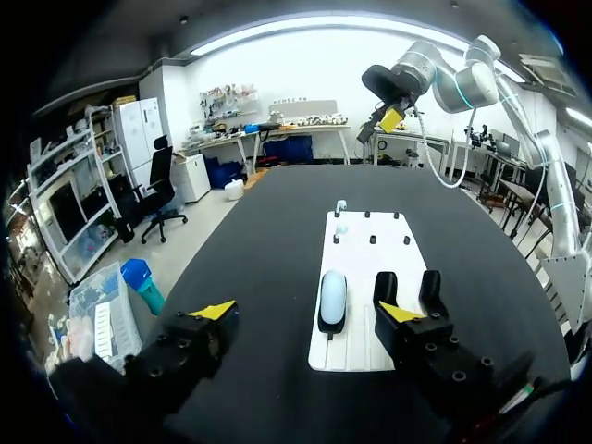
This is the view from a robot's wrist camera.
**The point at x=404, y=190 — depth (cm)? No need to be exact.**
49 cm

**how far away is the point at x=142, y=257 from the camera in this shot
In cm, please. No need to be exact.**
154 cm

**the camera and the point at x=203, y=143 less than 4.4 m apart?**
Yep

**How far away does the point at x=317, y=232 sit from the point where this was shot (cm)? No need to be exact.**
36 cm

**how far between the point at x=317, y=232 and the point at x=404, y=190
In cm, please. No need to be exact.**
31 cm

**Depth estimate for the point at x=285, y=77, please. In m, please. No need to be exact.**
2.28 m

